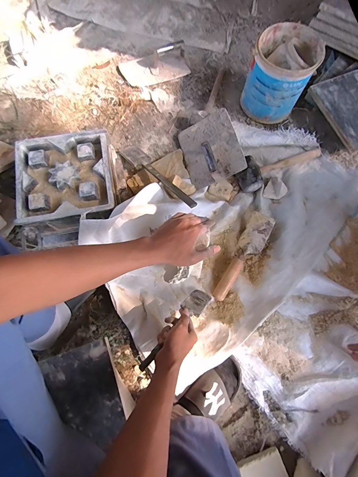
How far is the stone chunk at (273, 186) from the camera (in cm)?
73.0
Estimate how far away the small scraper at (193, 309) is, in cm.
56.8
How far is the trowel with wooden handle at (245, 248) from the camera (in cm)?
66.7
